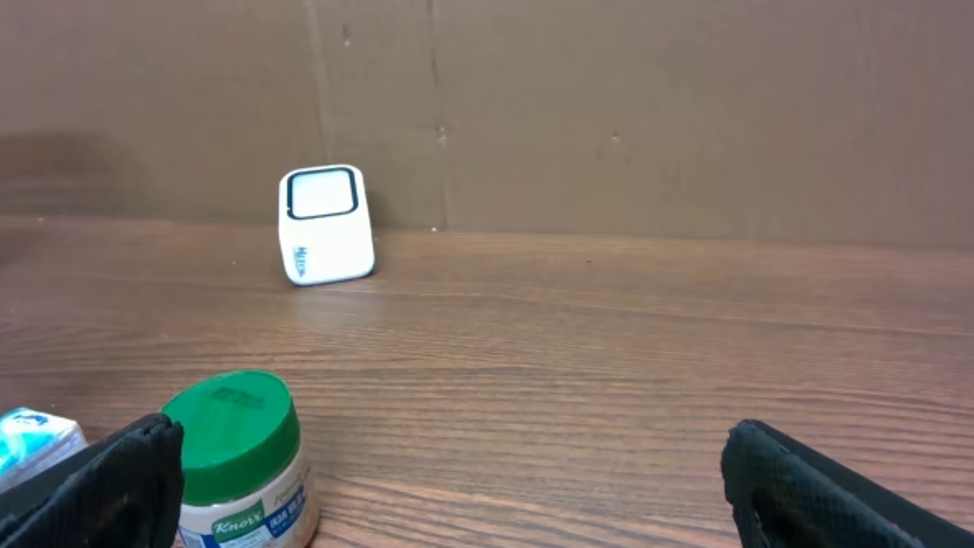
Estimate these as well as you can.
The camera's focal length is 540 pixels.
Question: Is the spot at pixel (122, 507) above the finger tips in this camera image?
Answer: no

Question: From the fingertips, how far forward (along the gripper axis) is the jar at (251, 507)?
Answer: 99mm

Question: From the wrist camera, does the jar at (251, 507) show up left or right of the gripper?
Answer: left

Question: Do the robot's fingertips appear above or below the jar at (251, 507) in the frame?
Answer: above

